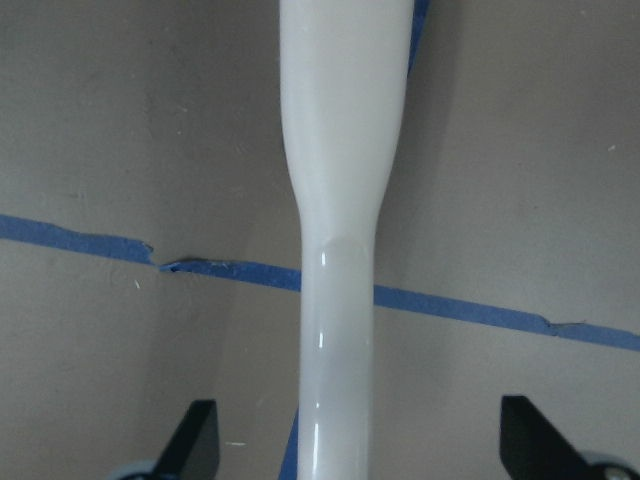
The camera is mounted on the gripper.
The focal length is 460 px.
estimated 3D distance, the spot at <225, 431> to the spot at <136, 202>:
11.8 cm
depth of the spot at <201, 93>:
18.0 cm
the spot at <335, 175> depth value:
14.0 cm
camera-nearest of the spot at <136, 202> and the spot at <330, 161>:
The spot at <330, 161>
the spot at <349, 154> or the spot at <225, 431> farther away:
The spot at <225, 431>
the spot at <337, 210> depth (from camera):
14.2 cm
3D dist the spot at <201, 93> to the spot at <349, 154>:
7.6 cm
